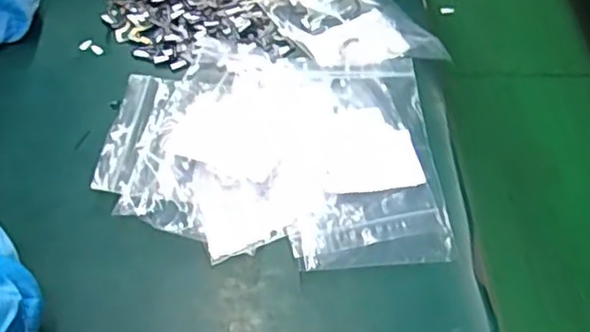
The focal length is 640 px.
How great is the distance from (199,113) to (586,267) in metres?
0.271

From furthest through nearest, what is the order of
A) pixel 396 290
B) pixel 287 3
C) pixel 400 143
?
pixel 287 3 > pixel 400 143 > pixel 396 290

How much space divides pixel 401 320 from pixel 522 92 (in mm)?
223

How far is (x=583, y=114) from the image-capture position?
1.585 ft

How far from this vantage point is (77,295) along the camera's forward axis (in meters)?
0.372

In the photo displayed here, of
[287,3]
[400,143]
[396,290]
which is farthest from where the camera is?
[287,3]

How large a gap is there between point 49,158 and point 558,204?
343mm

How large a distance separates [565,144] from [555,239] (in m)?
0.087

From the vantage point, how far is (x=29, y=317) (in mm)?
328

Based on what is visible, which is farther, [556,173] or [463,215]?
[556,173]

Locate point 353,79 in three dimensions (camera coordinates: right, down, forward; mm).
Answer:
(41, -60, 441)

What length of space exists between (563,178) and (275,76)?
0.714ft

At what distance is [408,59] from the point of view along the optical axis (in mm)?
455

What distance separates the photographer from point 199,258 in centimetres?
38.1

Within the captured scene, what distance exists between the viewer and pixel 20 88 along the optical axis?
1.527ft

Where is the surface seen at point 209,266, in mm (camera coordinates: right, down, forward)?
(-51, 59, 380)

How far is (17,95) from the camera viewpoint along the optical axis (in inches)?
18.16

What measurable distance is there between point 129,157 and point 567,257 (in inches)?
11.39

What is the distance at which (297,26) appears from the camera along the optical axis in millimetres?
493

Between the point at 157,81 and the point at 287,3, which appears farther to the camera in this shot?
the point at 287,3

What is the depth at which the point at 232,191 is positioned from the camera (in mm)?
403

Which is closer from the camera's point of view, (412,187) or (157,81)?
(412,187)

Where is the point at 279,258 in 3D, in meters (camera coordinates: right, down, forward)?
(-0.009, 0.055, 0.382)
